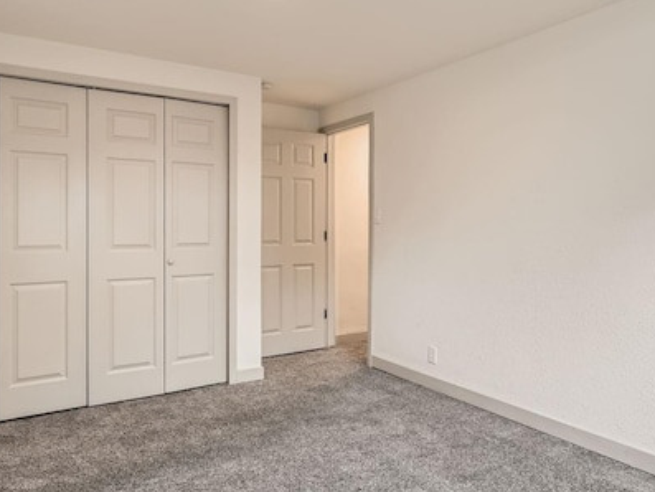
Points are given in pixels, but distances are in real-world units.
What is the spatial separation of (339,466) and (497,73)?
2.41 metres

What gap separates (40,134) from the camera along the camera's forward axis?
344cm

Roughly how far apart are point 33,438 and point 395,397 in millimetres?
2122

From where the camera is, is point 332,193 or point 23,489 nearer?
point 23,489

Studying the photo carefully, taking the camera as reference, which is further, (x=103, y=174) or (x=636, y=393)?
(x=103, y=174)

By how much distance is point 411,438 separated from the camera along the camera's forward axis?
2.93 m

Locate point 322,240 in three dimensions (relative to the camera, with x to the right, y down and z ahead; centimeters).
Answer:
(-3, -6, 510)

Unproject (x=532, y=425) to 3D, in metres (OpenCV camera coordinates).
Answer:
(1.18, 1.03, 3.03)

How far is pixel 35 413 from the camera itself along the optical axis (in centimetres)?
347

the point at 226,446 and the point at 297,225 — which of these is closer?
the point at 226,446

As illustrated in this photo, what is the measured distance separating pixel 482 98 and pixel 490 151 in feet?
1.15

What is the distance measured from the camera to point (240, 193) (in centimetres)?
404

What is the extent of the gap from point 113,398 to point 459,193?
2656mm

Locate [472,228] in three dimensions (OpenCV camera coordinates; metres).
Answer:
(0.95, -0.11, 3.44)

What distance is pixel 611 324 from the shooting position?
261 cm

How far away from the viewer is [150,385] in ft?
12.6

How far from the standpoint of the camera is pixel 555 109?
2.88m

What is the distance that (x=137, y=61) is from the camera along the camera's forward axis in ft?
12.0

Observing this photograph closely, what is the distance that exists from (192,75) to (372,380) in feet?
8.37

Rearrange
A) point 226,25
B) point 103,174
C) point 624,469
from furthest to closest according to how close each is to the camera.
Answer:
point 103,174 > point 226,25 > point 624,469

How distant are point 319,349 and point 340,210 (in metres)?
1.40

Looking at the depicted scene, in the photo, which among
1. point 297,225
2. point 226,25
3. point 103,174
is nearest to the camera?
point 226,25

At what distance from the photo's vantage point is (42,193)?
345 centimetres
